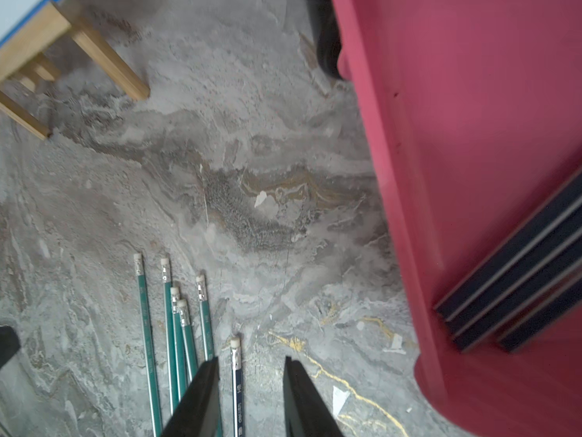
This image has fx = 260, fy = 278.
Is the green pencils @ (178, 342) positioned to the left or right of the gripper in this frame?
Looks like left.
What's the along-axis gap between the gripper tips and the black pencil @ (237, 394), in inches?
Approximately 2.4 inches.
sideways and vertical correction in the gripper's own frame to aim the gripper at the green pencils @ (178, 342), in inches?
It's 2.5 inches to the left and 3.7 inches down in the gripper's frame.
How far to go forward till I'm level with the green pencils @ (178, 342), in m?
0.094 meters more.
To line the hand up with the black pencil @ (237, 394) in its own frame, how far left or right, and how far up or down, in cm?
In gripper coordinates, pointing the fingers straight at the black pencil @ (237, 394) calls for a shift of 1.3 centimeters to the left and 10.6 centimeters down.
